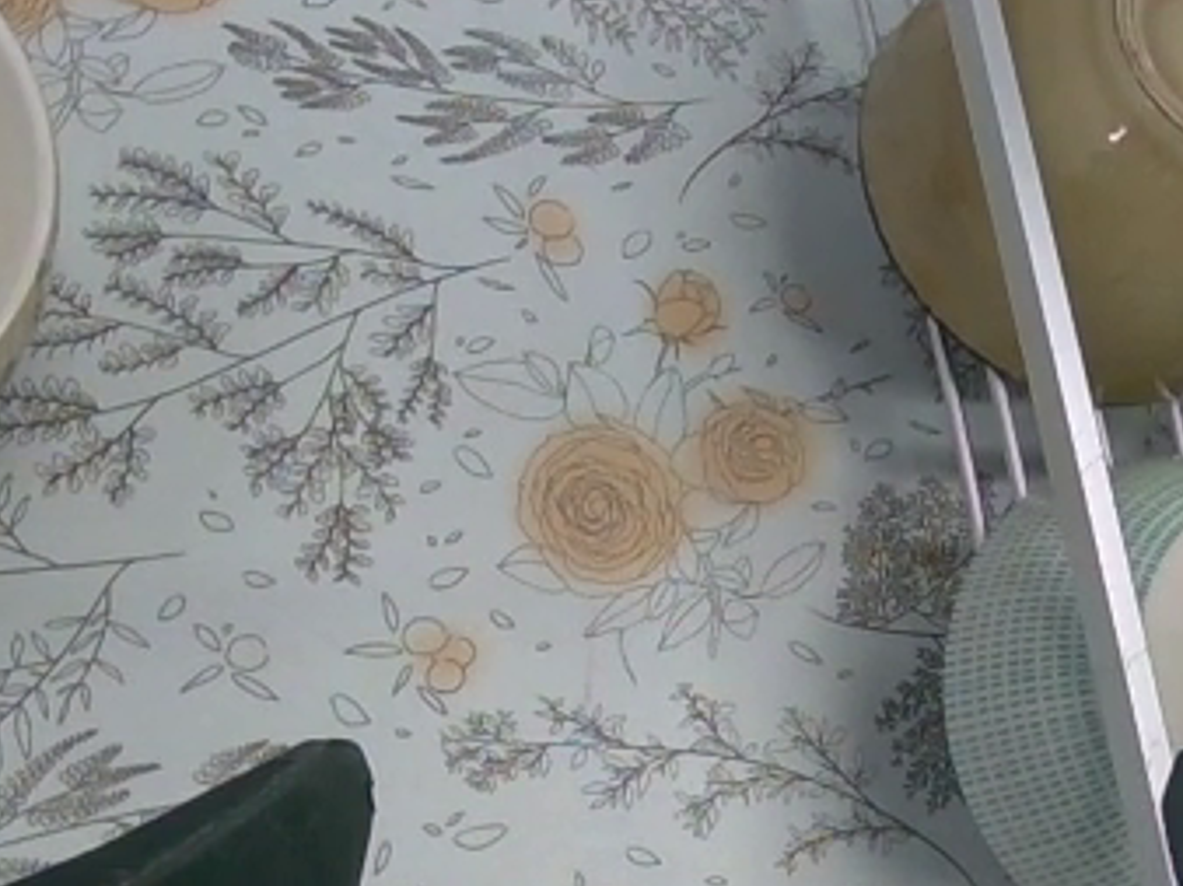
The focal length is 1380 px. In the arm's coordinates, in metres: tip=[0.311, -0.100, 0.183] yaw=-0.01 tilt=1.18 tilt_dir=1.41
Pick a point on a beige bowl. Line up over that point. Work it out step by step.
Beige bowl: at (1174, 64)
Spot straight below the gripper: (507, 882)
Error right in the picture ≈ 0.101 m
Error up in the picture ≈ 0.154 m
Picture right, in the arm's axes = (cos(yaw), sin(yaw)) = (cos(-0.01), sin(-0.01)) = (1.000, -0.010)
Picture up, in the arm's axes = (-sin(yaw), cos(yaw)) = (0.010, 1.000)
Move = error right * picture right + error up * picture up = 0.101 * (1.000, -0.010) + 0.154 * (0.010, 1.000) = (0.103, 0.153) m
Target = tip + move = (0.311, -0.100) + (0.103, 0.153) = (0.414, 0.053) m
Distance to move = sqrt(0.103^2 + 0.153^2) = 0.184 m
Lined up already (within 0.02 m)? 0.184 >= 0.02, so no
